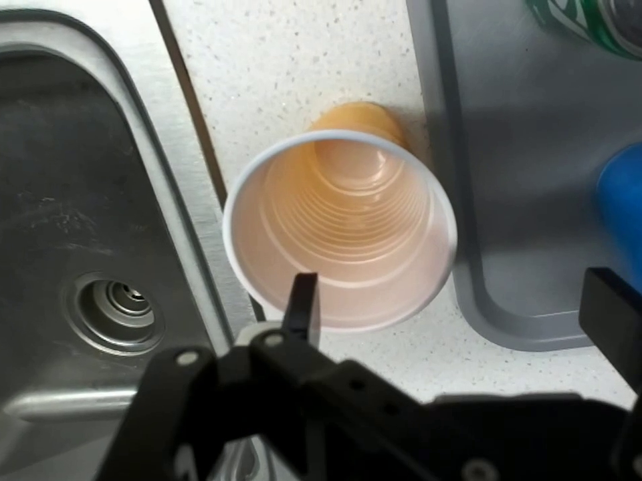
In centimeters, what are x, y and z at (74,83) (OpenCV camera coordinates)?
(-20.7, -13.3, 42.9)

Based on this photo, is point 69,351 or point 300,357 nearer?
point 300,357

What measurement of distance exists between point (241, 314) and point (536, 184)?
0.224m

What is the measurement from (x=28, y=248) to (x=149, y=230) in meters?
0.139

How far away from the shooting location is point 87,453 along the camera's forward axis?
57.1 cm

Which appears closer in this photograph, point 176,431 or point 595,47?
point 176,431

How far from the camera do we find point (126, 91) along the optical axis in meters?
0.300

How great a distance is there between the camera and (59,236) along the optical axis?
52.2 centimetres

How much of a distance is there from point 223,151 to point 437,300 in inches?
6.98

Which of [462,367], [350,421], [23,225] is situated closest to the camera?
[350,421]

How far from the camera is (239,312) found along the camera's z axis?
0.368m

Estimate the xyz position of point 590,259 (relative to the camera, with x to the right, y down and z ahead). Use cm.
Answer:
(17.7, 1.3, 30.8)

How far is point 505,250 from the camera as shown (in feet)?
1.026

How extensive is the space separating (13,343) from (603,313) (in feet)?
2.124

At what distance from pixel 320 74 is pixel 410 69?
51mm

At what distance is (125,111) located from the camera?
306mm

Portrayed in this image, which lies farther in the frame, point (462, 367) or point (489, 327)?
point (462, 367)

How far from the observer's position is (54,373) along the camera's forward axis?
616mm

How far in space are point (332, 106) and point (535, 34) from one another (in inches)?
4.57

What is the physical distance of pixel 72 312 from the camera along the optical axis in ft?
1.906

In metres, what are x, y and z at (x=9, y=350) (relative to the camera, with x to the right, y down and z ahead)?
(-0.365, 0.129, 0.607)

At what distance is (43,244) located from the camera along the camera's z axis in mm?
531

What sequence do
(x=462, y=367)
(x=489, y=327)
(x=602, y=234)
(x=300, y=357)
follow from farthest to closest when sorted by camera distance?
(x=462, y=367), (x=489, y=327), (x=602, y=234), (x=300, y=357)
